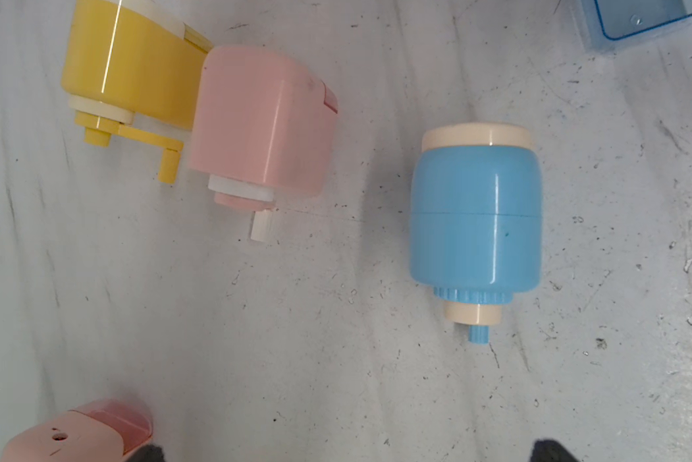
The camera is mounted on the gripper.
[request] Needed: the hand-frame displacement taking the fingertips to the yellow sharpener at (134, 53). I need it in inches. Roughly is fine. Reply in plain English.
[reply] To touch the yellow sharpener at (134, 53), the robot must shift its gripper 4 inches to the left, 2 inches up and 8 inches forward.
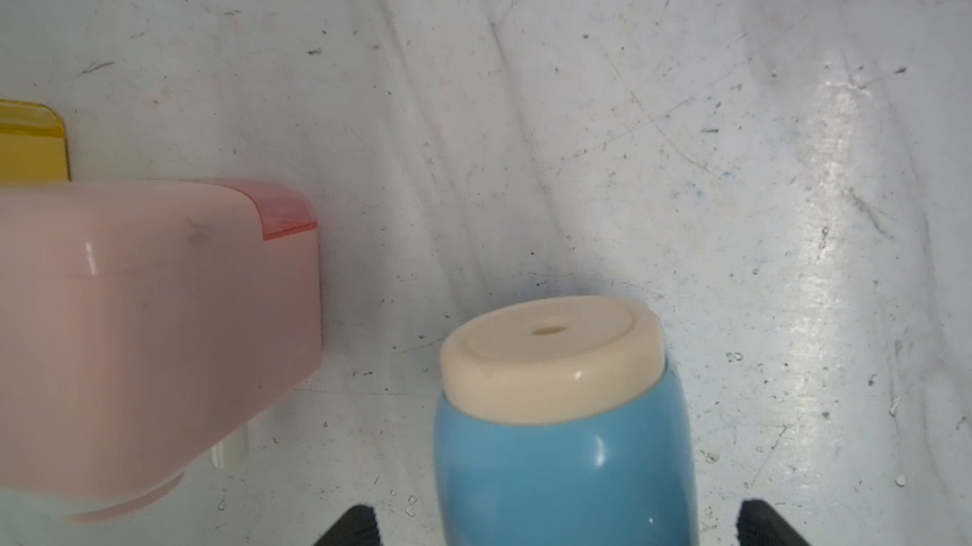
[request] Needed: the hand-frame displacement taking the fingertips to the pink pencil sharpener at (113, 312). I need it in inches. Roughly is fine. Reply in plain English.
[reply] To touch the pink pencil sharpener at (113, 312), the robot must shift its gripper 3 inches to the left, 1 inch up and 1 inch forward.
